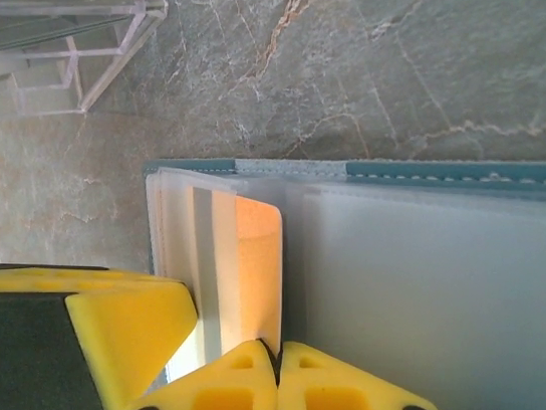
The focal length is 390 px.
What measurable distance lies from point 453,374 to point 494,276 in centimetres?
2.1

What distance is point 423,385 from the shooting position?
7.5 centimetres

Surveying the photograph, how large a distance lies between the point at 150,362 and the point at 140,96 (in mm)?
101

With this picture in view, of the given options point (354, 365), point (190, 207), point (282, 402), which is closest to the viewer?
point (282, 402)

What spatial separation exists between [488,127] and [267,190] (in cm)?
5.1

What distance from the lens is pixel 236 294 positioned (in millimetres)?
105

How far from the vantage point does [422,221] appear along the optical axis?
0.234 ft

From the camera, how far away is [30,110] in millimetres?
184

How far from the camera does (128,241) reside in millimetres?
189

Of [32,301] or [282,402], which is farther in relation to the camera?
[32,301]

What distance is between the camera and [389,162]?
8.1cm

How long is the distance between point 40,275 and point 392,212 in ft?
0.36

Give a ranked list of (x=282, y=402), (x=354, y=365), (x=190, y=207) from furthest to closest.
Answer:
(x=190, y=207) > (x=354, y=365) > (x=282, y=402)

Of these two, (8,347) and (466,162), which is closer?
(466,162)

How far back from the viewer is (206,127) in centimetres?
12.8

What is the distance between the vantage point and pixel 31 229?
0.34m

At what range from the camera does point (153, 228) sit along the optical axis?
157mm

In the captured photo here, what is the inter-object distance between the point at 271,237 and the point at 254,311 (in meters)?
0.02

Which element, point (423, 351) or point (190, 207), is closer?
point (423, 351)

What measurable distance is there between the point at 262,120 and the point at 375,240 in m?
0.05

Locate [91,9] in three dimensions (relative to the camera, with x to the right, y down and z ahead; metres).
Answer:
(-0.057, -0.061, 0.125)

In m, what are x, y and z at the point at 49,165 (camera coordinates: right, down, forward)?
(-0.150, -0.027, 0.266)

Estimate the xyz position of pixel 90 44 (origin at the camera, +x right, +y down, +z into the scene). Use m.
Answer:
(-0.065, -0.057, 0.142)
